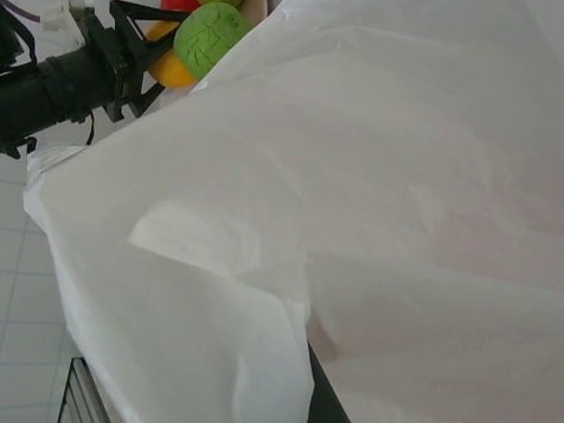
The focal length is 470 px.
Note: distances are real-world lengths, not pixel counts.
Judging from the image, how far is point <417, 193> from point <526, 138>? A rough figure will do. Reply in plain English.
Around 6 cm, point to point.
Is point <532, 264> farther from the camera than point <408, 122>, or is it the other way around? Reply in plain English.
Farther: point <408, 122>
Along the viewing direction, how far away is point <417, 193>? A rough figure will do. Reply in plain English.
23 cm.
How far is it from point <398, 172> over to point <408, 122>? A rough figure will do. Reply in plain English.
Around 3 cm, point to point.
